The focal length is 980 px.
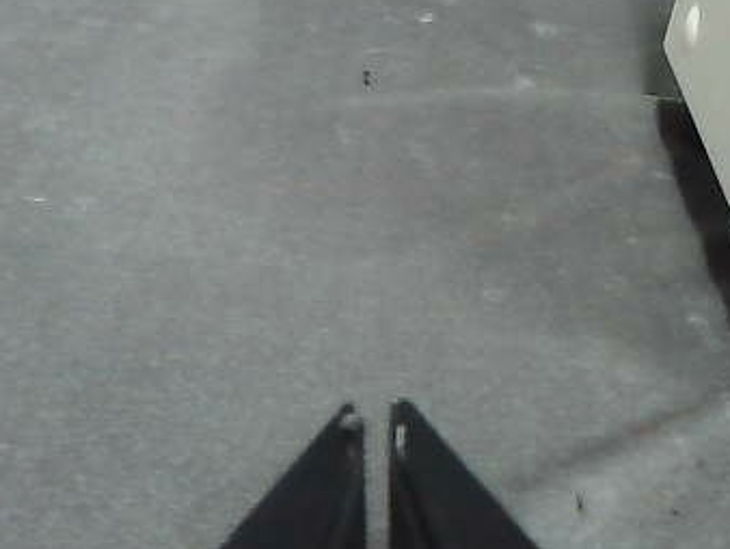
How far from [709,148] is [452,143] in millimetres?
105

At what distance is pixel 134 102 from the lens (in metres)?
0.417

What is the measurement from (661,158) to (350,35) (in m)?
0.170

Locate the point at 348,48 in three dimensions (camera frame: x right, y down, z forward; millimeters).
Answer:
(-8, -112, 478)

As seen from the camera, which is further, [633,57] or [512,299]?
[633,57]

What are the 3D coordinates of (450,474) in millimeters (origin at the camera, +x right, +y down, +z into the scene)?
(9, 20, 101)

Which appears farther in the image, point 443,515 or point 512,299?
point 512,299

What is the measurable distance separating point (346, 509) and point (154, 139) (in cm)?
32.0

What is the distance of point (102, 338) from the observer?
30.2 centimetres

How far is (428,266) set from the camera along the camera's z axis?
0.342 metres

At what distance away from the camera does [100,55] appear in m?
0.450

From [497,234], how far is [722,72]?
100 mm

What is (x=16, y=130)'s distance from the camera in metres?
0.392

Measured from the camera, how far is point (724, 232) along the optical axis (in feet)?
1.226

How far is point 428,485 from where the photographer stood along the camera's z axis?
98mm

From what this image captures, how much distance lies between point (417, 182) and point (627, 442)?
143 mm

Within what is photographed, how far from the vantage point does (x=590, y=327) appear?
1.060 feet

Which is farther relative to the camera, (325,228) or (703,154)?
(703,154)

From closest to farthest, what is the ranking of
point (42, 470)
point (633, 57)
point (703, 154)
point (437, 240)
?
point (42, 470) → point (437, 240) → point (703, 154) → point (633, 57)

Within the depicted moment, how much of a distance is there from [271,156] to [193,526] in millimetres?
178

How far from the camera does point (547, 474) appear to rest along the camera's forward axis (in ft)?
0.896

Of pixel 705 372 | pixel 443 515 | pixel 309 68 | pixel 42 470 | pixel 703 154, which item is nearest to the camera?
pixel 443 515

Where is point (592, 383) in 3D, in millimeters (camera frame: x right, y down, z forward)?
(70, 33, 303)
